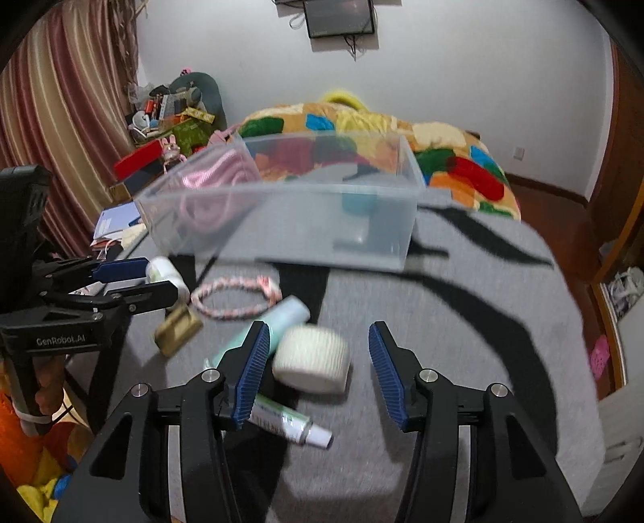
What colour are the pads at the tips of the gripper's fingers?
Blue
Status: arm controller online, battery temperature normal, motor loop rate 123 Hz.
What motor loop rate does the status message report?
The reported motor loop rate is 123 Hz.
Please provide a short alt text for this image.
A robot's gripper faces a clear plastic container and several small items on a grey and black patterned surface.
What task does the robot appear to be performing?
The robot appears to be gathering small items, possibly to place them in an open container.
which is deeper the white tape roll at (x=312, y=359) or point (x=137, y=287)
point (x=137, y=287)
